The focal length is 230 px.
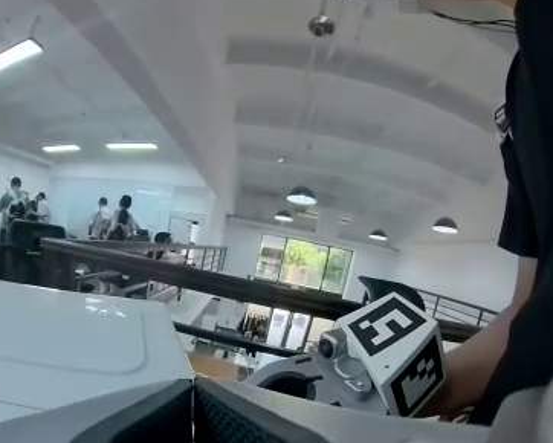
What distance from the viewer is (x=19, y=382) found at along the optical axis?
6.5 cm

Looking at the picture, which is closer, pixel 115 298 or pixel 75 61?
pixel 115 298

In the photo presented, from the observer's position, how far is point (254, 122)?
4.418 m

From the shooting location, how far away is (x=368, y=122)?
4103 millimetres

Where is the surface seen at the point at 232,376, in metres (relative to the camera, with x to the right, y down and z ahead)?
(-0.101, 0.452, 0.579)

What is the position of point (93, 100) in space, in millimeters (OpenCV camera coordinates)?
(-3170, -2504, 3281)

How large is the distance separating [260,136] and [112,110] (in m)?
3.035

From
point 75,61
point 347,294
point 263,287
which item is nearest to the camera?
point 263,287

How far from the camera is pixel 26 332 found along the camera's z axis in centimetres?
11.7

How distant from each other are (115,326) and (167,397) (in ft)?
0.685

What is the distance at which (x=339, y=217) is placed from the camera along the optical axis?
19.634ft

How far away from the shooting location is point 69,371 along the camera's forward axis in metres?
0.103

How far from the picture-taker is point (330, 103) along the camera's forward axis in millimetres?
3801

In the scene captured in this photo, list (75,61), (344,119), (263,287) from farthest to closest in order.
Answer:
(344,119) → (75,61) → (263,287)

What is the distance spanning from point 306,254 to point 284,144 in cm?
255.9

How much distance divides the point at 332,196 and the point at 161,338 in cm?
606.2

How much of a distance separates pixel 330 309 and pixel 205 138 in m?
2.771

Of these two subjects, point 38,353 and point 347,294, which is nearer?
point 38,353

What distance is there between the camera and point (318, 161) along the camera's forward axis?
533.3 centimetres

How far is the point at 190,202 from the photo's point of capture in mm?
4840

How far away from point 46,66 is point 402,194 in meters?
7.651

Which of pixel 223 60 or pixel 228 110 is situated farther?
pixel 228 110

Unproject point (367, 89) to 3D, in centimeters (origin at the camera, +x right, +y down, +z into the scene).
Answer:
(141.1, -192.3, 338.4)
